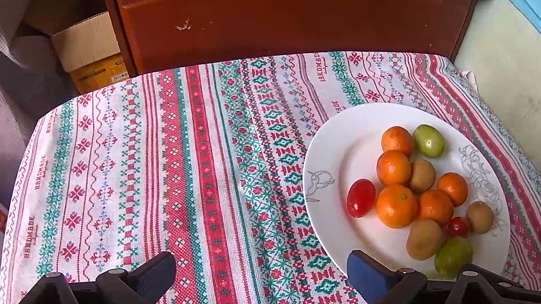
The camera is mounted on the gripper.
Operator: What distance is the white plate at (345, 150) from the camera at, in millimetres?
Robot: Roughly 244 mm.
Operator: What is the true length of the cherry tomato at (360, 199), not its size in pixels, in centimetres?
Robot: Roughly 3.0 cm.
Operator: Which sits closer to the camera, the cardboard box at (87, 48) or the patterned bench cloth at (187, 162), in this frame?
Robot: The patterned bench cloth.
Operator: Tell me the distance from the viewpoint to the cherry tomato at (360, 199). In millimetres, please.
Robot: Roughly 204 mm.
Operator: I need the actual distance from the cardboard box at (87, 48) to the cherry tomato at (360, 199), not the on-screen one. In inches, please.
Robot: Roughly 16.6 in.
